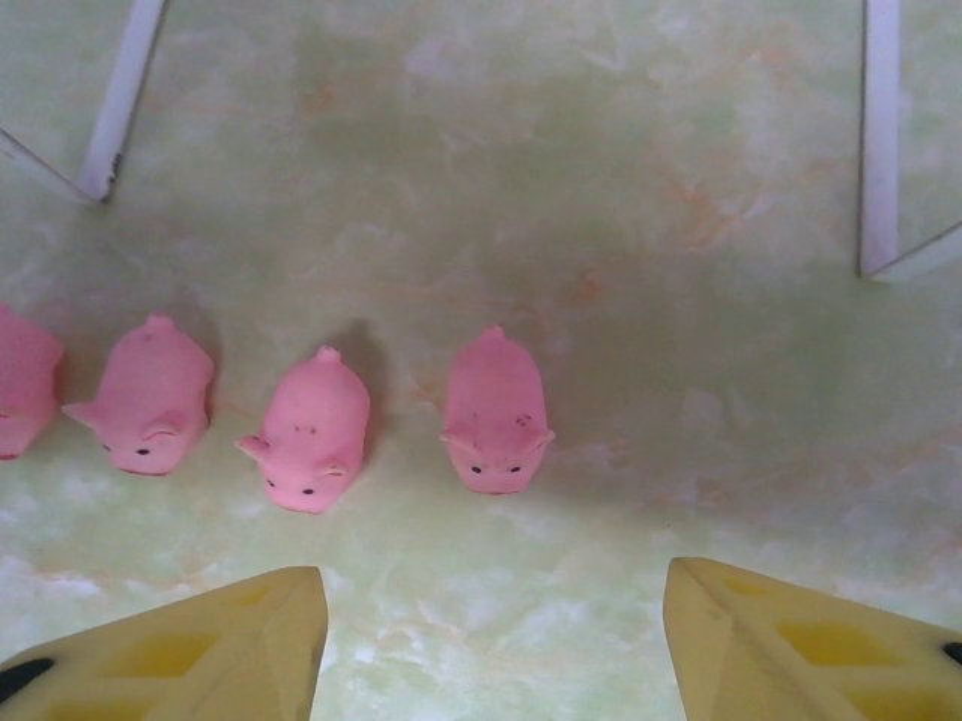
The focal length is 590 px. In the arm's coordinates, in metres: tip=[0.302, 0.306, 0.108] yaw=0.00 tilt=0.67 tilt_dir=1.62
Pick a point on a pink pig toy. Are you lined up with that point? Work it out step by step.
Pink pig toy: pixel (145, 413)
Going straight down, the gripper lands at: (508, 545)
Error right in the picture ~ -0.105 m
Error up in the picture ~ 0.042 m
Picture right, in the arm's axes = (cos(yaw), sin(yaw)) = (cos(0.00), sin(0.00)) = (1.000, 0.000)
Picture up, in the arm's axes = (-sin(yaw), cos(yaw)) = (0.000, 1.000)
Move = error right * picture right + error up * picture up = -0.105 * (1.000, 0.000) + 0.042 * (0.000, 1.000) = (-0.105, 0.042) m
Goal = tip + move = (0.302, 0.306) + (-0.105, 0.042) = (0.197, 0.348) m
Length of the move = sqrt((-0.105)**2 + 0.042**2) = 0.113 m
Lined up (within 0.02 m)? 0.113 >= 0.02, so no
